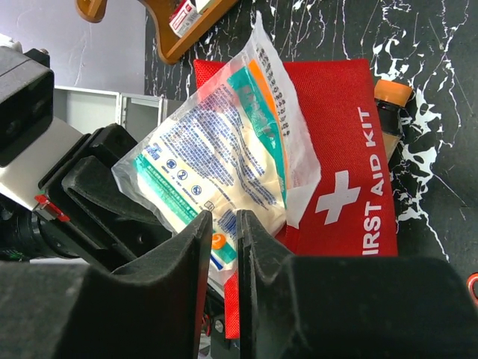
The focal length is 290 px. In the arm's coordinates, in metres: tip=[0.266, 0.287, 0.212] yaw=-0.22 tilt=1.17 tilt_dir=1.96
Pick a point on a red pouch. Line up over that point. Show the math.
Red pouch: at (347, 221)
Going straight down, the gripper lands at: (393, 197)
Offset right in the image ≈ 0.014 m (measured in the arm's xy plane; from this camera angle, the point appears left of the landing spot)
Offset up in the image ≈ -0.009 m
Image right, in the arm's axes = (cos(yaw), sin(yaw)) = (cos(-0.22), sin(-0.22)) = (0.976, -0.218)
Image up, in the arm's axes = (-sin(yaw), cos(yaw)) = (0.218, 0.976)
Move = offset right × image right + offset up × image up = 0.014 × (0.976, -0.218) + (-0.009) × (0.218, 0.976) = (0.012, -0.012) m
Target = tip + move = (0.266, 0.287) + (0.012, -0.012) = (0.278, 0.275) m
Length of the move = √(0.012² + (-0.012)²) = 0.017 m
Lined up already (within 0.02 m)? 0.017 < 0.02, so yes
